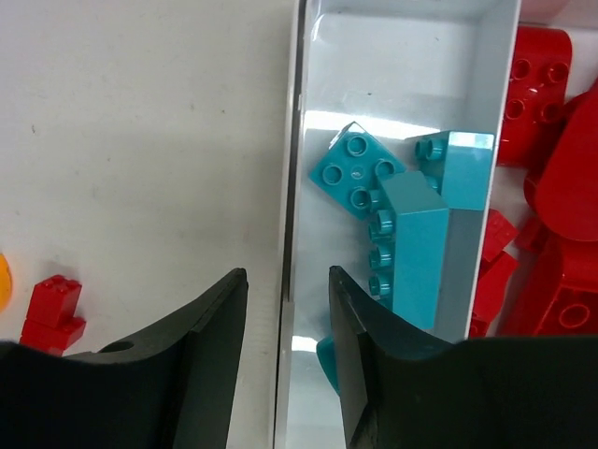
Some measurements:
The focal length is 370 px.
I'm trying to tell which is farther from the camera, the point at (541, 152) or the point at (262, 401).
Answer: point at (262, 401)
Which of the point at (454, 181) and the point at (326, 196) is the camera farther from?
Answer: point at (326, 196)
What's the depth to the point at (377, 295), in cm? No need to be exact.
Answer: 17
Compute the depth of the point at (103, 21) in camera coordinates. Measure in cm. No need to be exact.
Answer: 17
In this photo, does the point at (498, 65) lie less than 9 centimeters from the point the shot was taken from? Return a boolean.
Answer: False
